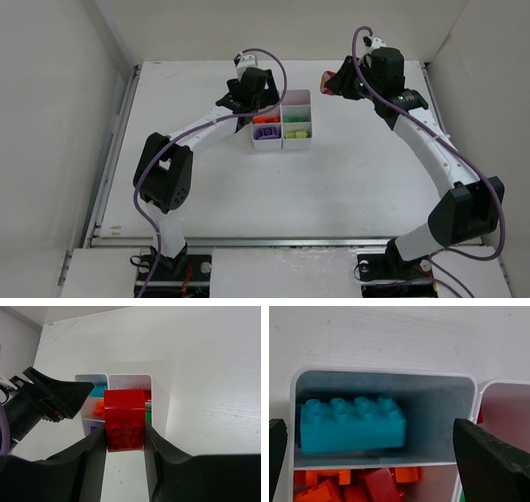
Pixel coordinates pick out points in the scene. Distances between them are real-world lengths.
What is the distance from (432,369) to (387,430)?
4.59 inches

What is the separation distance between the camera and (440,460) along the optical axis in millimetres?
193

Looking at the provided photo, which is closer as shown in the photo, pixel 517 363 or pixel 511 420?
pixel 511 420

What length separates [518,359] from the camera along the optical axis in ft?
1.130

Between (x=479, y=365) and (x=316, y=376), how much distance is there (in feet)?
0.689

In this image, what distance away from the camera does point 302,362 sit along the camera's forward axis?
0.889 feet

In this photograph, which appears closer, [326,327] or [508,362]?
[326,327]

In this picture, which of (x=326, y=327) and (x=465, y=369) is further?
(x=465, y=369)

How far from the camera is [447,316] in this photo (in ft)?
1.052

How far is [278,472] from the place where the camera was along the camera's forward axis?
13.9cm

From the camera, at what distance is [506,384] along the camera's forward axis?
17.9cm

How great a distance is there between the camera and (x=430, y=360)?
31.1 centimetres

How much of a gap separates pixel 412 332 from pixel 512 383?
0.493ft

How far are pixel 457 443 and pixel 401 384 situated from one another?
5.7 centimetres

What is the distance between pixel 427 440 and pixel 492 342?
0.540ft

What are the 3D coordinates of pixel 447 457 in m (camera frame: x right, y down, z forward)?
(0.029, 0.032, 0.194)

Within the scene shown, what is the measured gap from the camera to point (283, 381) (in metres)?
0.265

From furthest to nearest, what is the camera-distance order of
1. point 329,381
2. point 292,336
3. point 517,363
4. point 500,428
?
point 517,363
point 500,428
point 292,336
point 329,381

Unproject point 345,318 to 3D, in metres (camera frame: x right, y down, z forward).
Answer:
(-0.048, -0.077, 0.286)

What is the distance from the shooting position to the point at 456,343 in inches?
12.68

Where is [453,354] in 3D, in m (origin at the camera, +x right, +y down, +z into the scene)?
(0.052, -0.048, 0.320)

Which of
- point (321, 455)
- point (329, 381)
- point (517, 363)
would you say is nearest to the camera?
point (329, 381)
